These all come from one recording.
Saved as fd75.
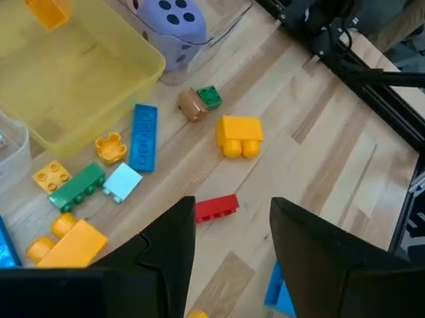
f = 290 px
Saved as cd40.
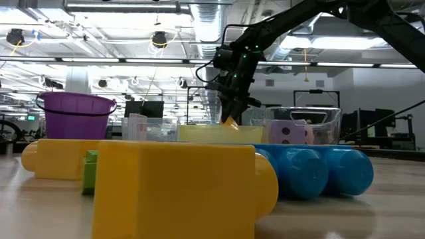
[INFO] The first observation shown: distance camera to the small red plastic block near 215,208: 0.373 metres
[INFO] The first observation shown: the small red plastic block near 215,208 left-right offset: 0.004 metres left
